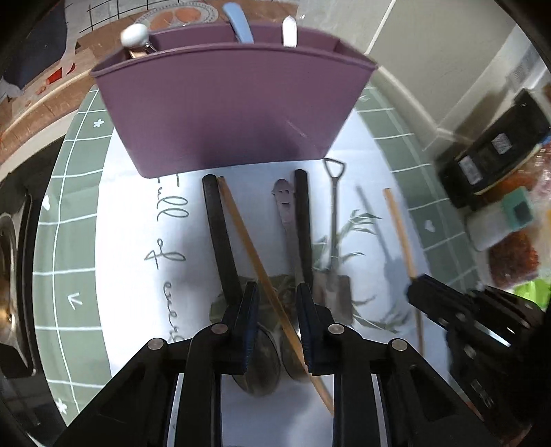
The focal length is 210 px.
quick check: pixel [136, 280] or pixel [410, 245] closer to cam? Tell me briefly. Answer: Pretty sure it's pixel [136, 280].
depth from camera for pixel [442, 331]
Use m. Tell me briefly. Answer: Approximately 0.153 m.
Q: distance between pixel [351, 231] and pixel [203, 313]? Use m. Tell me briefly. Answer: Roughly 0.134 m.
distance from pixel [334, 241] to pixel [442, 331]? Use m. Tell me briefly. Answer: Approximately 0.161 m.
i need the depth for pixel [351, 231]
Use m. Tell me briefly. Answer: Roughly 0.174 m from the viewpoint.
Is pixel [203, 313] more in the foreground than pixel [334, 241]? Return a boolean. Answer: True
